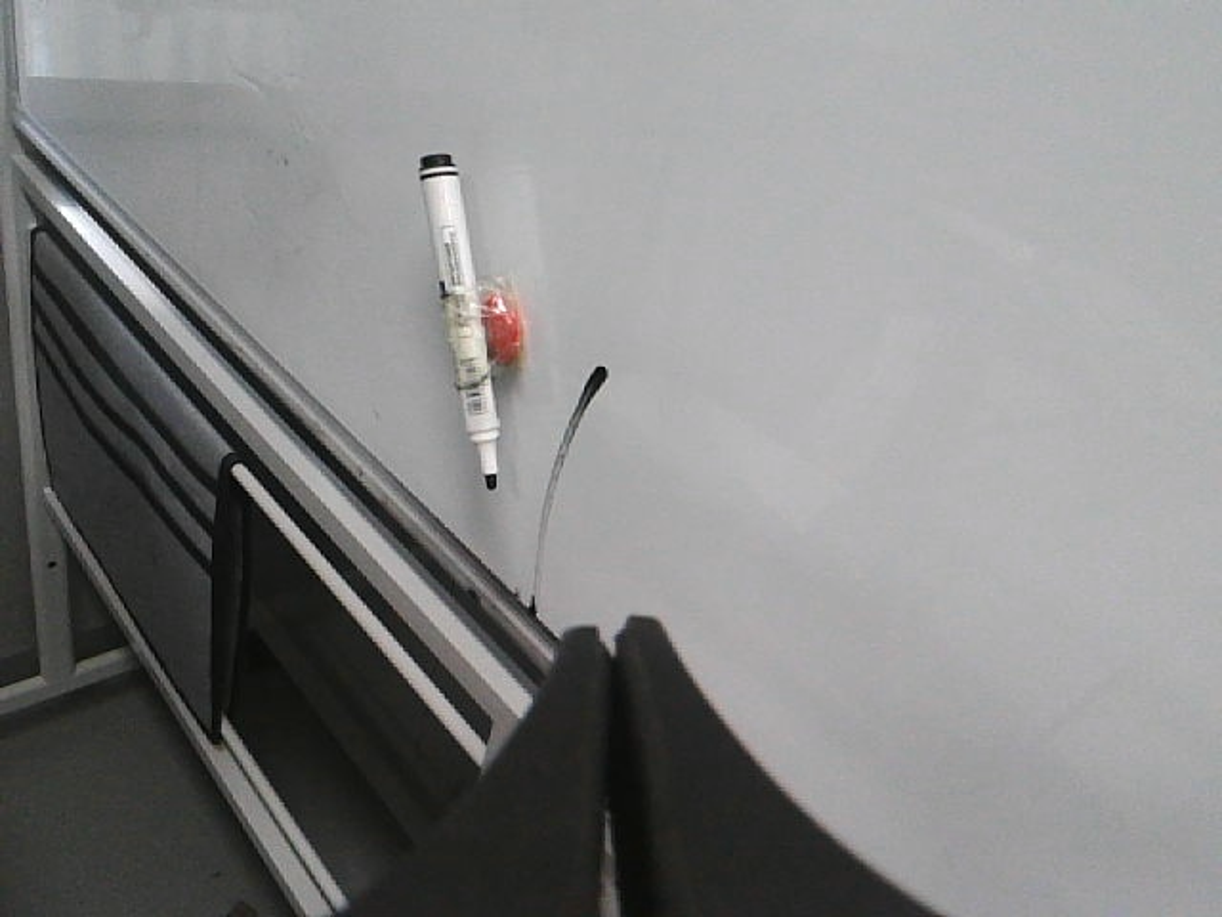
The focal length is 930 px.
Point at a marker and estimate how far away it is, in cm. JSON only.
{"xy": [440, 176], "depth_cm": 38.3}
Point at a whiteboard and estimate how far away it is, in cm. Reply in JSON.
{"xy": [884, 256], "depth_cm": 27.2}
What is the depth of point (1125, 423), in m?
0.24
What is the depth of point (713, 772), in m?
0.08
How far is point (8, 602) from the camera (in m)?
1.16
